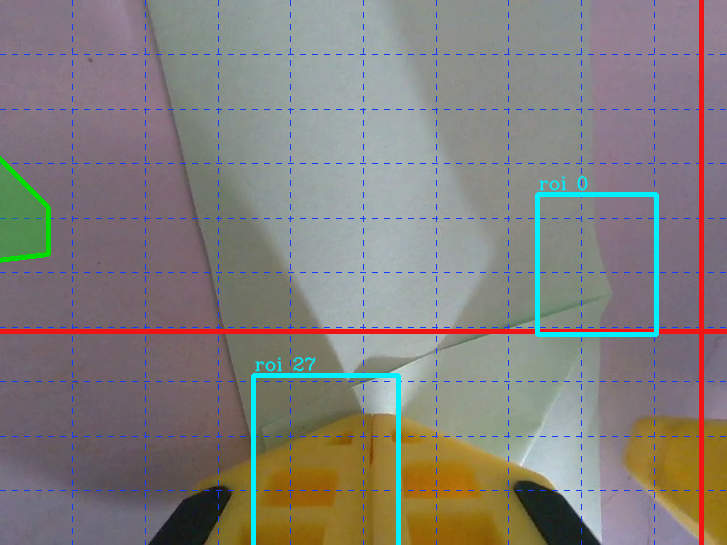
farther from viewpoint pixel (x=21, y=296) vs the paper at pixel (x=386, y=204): the paper at pixel (x=386, y=204)
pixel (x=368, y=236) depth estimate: 3.5 in
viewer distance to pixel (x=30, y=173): 2.4 in
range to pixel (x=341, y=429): 3.3 in
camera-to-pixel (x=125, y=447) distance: 2.8 in
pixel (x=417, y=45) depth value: 3.4 in
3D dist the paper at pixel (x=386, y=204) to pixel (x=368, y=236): 0.3 in
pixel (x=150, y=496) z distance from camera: 3.0 in
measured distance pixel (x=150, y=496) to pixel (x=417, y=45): 3.8 in
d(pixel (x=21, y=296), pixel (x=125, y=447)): 1.1 in
